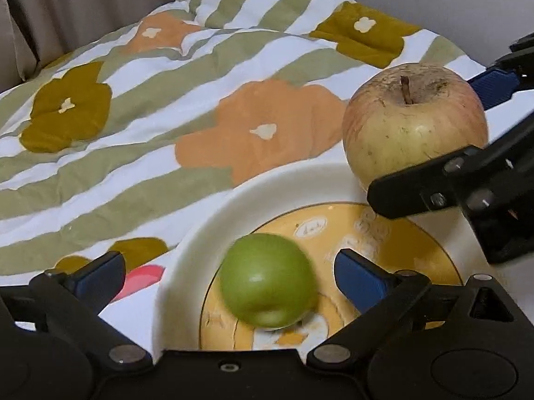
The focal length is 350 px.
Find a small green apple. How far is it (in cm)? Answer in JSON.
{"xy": [266, 275], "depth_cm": 16.1}
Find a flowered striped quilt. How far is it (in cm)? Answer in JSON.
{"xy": [137, 131], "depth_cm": 63.4}
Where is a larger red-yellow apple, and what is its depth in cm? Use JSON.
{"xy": [414, 114], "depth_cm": 12.0}
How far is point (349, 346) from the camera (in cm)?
6.4
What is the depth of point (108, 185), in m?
0.563
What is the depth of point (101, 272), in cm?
11.4
